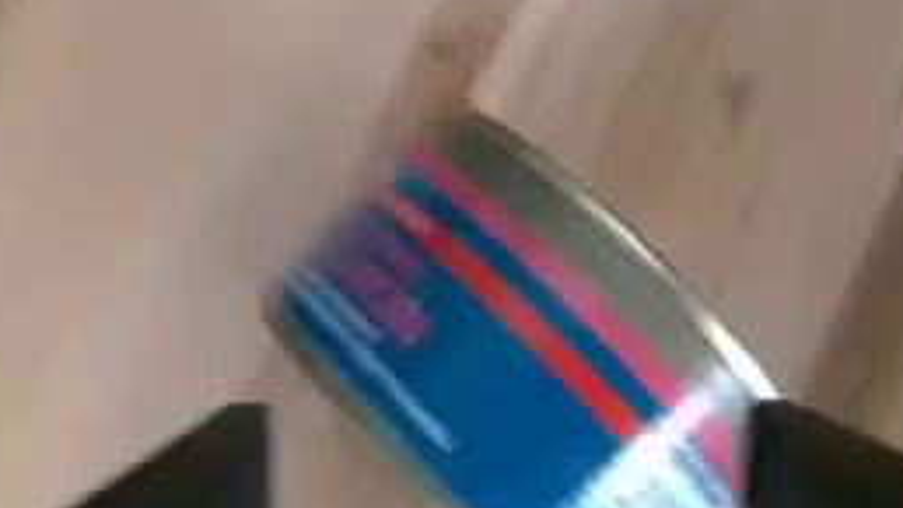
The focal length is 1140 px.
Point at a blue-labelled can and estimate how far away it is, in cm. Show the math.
Pixel: (484, 317)
Edge pixels: (424, 490), (664, 264)
Size in the image = √((664 - 424)² + (490 - 264)²) = 330 px
True size ≈ 4.4 cm
Distance = focal length × true size / size in the image = 1140 × 4.4 / 330 = 15.2 cm
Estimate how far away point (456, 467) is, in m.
0.150
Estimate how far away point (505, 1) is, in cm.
25.0
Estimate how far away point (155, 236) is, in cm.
23.6
